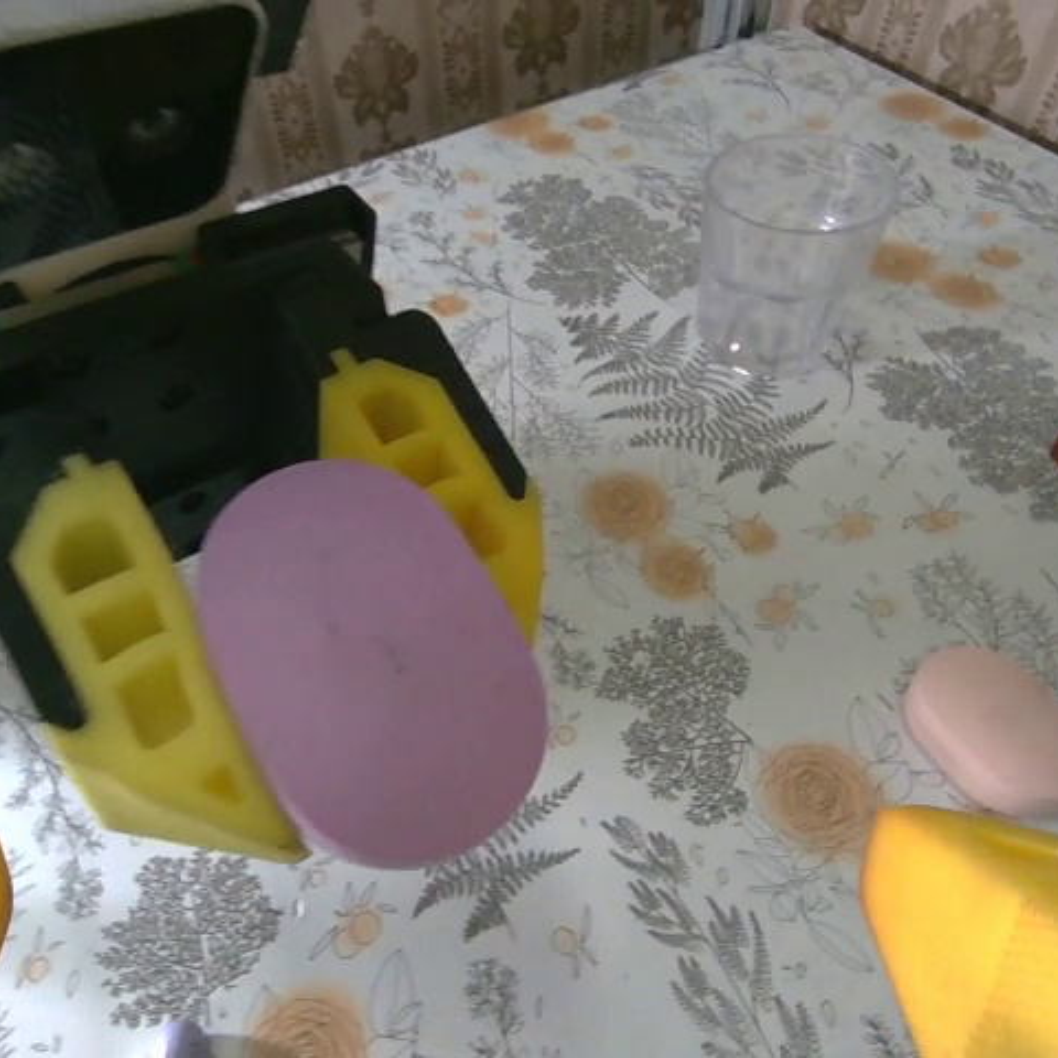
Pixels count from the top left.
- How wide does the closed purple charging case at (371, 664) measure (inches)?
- Something like 1.6 in.
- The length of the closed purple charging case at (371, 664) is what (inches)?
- It measures roughly 2.3 in.
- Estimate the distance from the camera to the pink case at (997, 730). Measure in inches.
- 11.2 in from the camera.
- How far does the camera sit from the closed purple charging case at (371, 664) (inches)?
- It's 4.5 in away.
